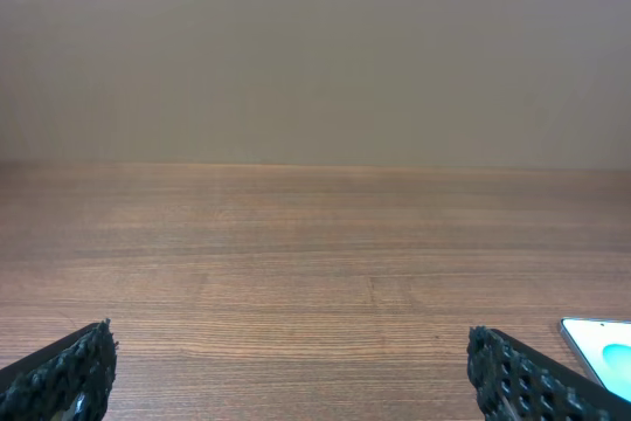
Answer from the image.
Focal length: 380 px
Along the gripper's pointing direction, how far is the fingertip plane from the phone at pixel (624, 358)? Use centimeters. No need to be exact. 14 centimeters
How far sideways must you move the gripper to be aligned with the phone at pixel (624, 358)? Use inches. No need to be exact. right 10 inches
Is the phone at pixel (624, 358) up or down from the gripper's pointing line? down
